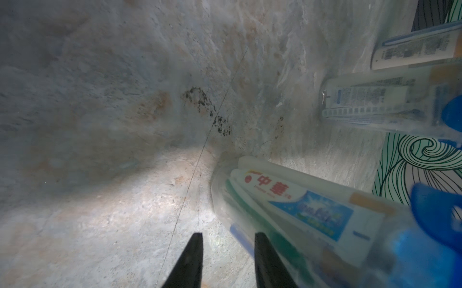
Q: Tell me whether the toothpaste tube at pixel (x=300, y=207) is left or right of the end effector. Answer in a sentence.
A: With respect to the fingers, the toothpaste tube at pixel (x=300, y=207) is located on the right.
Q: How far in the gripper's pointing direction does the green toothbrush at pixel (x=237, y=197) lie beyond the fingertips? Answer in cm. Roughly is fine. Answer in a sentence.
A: Ignoring sideways offset, the green toothbrush at pixel (x=237, y=197) is ahead of the fingertips along the gripper's pointing direction by 4 cm.
